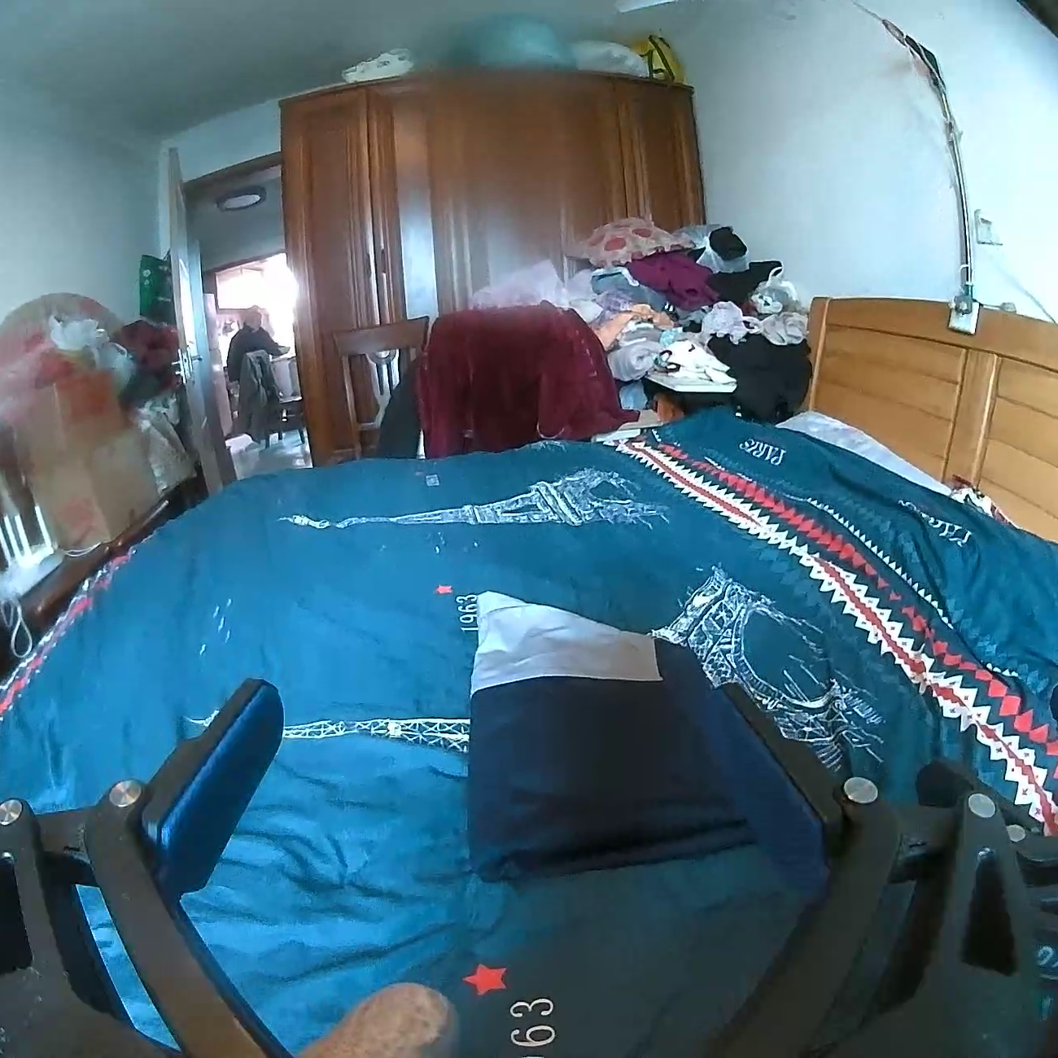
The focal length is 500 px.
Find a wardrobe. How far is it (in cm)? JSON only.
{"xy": [420, 189], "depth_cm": 179.9}
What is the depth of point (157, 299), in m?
2.052
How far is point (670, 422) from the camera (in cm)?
150.4
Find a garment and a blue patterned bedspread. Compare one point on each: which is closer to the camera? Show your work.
Garment: pixel (501, 376), depth ≈ 162.6 cm
Blue patterned bedspread: pixel (899, 630), depth ≈ 52.6 cm
Comparison: 52.6 < 162.6
Answer: blue patterned bedspread
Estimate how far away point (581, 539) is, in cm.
87.6
